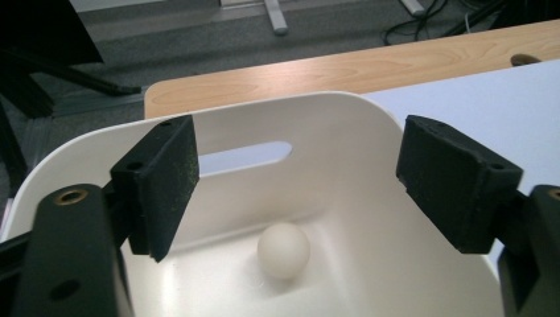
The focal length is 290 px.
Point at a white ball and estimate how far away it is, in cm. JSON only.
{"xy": [283, 247], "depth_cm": 23.4}
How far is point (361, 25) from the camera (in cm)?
157.9
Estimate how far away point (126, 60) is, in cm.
138.4
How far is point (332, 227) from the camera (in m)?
0.26
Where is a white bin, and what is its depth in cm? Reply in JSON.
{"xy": [386, 270], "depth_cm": 20.1}
